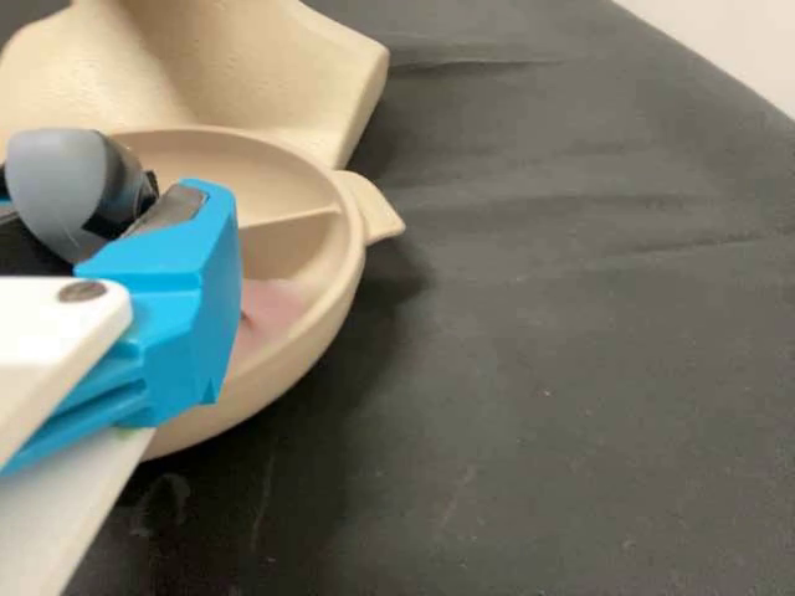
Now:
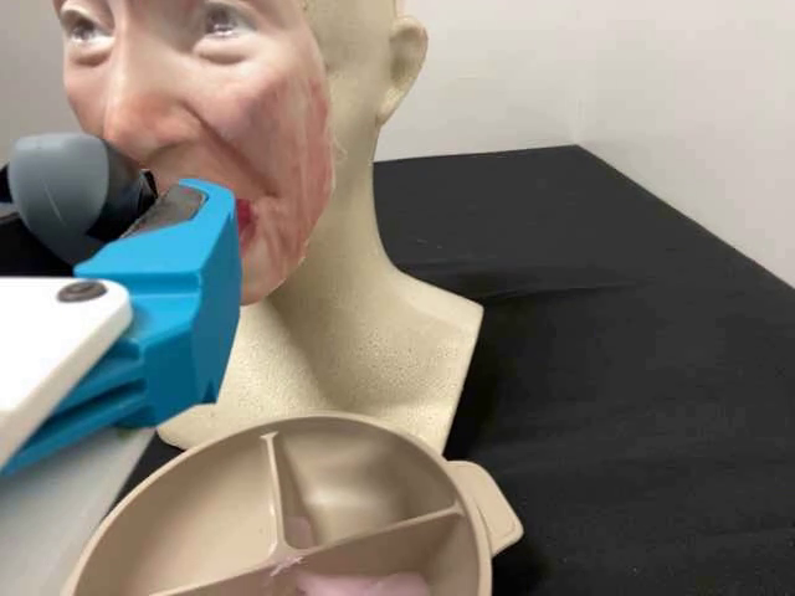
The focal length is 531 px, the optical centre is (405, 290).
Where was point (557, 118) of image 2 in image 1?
out of view
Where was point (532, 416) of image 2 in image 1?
[428, 167]
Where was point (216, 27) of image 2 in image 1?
out of view
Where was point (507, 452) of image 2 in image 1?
[399, 194]
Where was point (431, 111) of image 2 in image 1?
out of view
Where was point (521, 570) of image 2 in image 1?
[401, 283]
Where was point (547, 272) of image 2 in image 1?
[460, 48]
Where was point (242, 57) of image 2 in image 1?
out of view
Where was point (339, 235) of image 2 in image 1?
out of view
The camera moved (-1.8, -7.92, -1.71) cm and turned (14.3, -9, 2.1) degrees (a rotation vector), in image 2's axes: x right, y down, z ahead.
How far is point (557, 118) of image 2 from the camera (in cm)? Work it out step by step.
In image 1: out of view, so can't triangulate
Depth: about 90.8 cm
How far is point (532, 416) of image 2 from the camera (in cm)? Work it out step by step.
In image 1: (428, 167)
Lens distortion: small
Without the rotation = (428, 167) rotated by (-14.3, 9, -2.1) degrees = (509, 299)
Disparity in y = 299 - 416 = -117 px
Pixels from centre = 299 - 290 = 9 px
Depth = (focal length * move down - pixels from centre * move ahead) / disparity = (531 * (-7.92) - 9 * (-1.71)) / (-117) = (-4205.52 - (-15.39)) / (-117) = -4190.13 / (-117) = 35.8 cm
